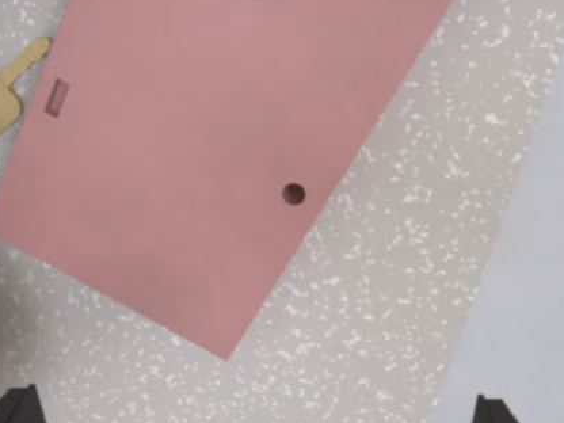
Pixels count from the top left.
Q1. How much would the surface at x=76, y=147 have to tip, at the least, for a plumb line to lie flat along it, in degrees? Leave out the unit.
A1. 90

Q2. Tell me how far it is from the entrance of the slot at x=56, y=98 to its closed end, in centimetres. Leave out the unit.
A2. 0.4

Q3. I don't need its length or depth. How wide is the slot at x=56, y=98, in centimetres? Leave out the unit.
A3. 0.5

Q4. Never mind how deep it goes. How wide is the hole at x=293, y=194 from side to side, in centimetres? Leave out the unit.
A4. 0.9

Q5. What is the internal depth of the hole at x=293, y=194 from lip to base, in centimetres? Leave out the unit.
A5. 1.6

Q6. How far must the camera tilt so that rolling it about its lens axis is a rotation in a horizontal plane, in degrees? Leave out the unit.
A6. 24

